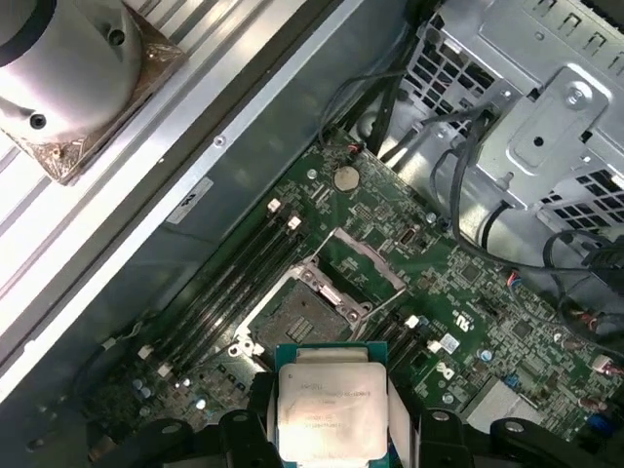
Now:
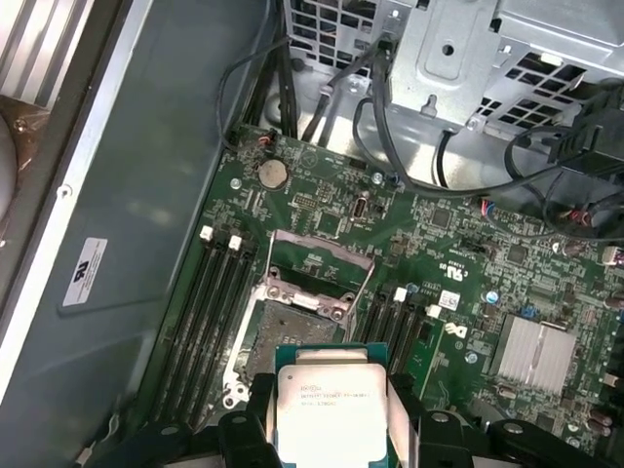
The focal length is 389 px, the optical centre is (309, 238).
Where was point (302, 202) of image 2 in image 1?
[361, 212]
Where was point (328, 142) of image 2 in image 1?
[401, 171]
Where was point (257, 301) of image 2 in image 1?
[290, 278]
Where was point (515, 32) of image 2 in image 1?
[599, 149]
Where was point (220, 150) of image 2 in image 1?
[311, 141]
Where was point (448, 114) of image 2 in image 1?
[518, 194]
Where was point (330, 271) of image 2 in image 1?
[360, 278]
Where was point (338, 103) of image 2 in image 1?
[422, 141]
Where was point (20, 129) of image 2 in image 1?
[151, 56]
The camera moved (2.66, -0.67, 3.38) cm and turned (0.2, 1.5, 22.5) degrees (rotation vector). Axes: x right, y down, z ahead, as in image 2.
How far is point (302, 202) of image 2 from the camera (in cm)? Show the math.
Match in image 1: (361, 212)
Lens distortion: small
With the camera's turn undone = (361, 212) rotated by (-0.2, -1.5, -22.5) degrees = (337, 198)
Parallax in x = 337 - 302 = 35 px
Pixels from centre = 337 - 309 = 28 px
Depth = (focal length × move right - pixels from centre × move ahead) / parallax = (389 × 2.66 - 28 × 3.38) / 35 = (1034.74 - 94.64) / 35 = 940.1 / 35 = 26.9 cm
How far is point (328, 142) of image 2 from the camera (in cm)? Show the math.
Match in image 1: (401, 171)
Lens distortion: small
With the camera's turn undone = (401, 171) rotated by (-0.2, -1.5, -22.5) degrees = (358, 145)
Parallax in x = 358 - 328 = 30 px
Pixels from centre = 358 - 309 = 49 px
Depth = (focal length × move right - pixels from centre × move ahead) / parallax = (389 × 2.66 - 49 × 3.38) / 30 = (1034.74 - 165.62) / 30 = 869.12 / 30 = 29.0 cm
